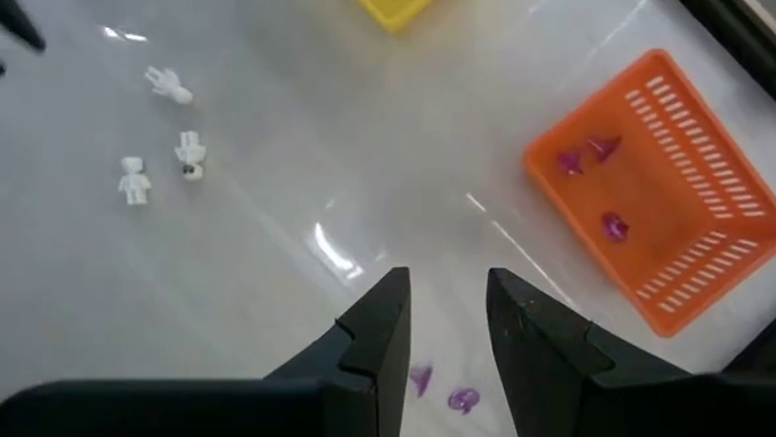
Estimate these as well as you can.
Input: Which lateral direction should the end effector move to line up with the orange basket at x=676, y=183?
Output: right
Input: In this view, are the fingertips located to the right of the small purple trinket at x=614, y=227?
Output: no
